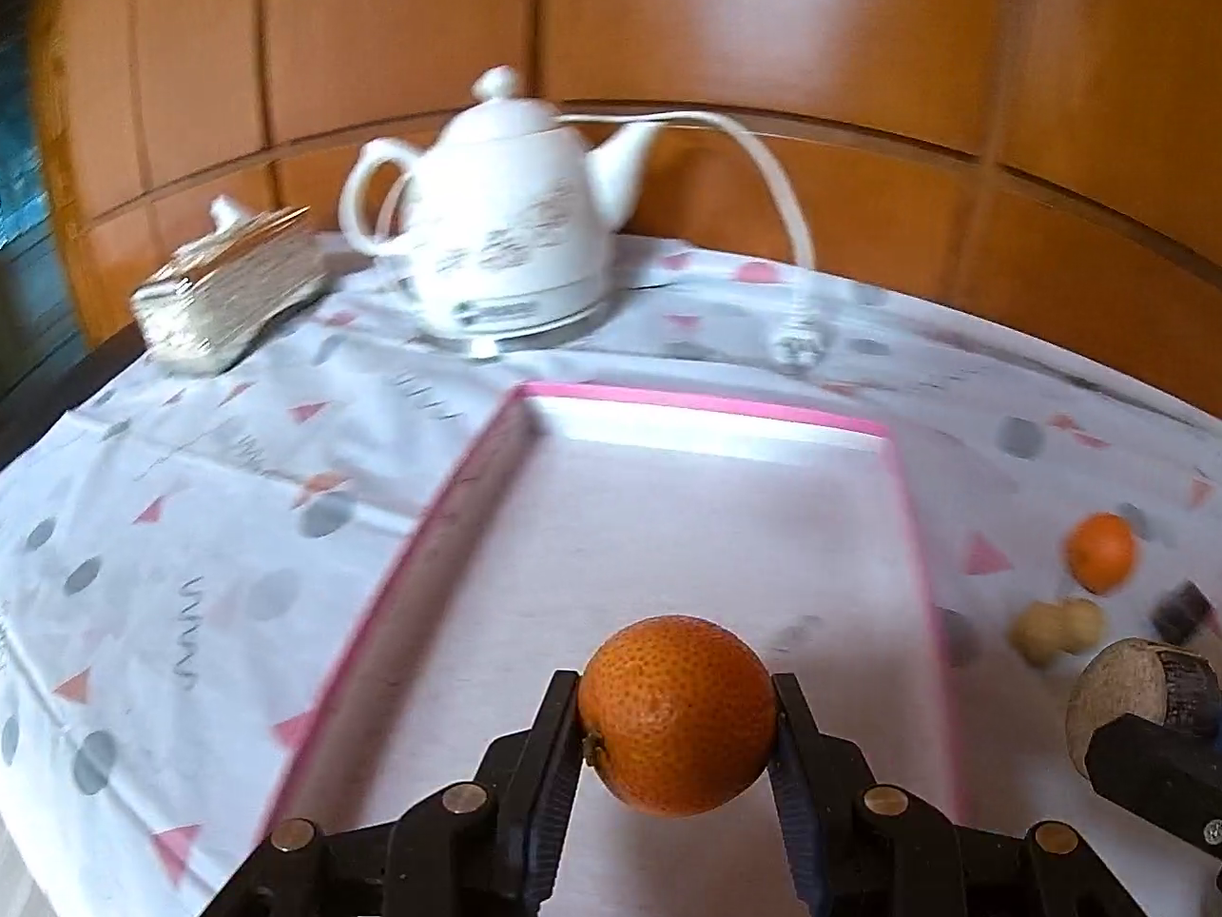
Towing the orange at column 673, row 700 and the white kettle away from the lens together, is the orange at column 673, row 700 the trailing one? yes
If the camera's near clipping plane were pushed steadily outward, which of the orange at column 673, row 700 or the white kettle would get clipped first? the orange
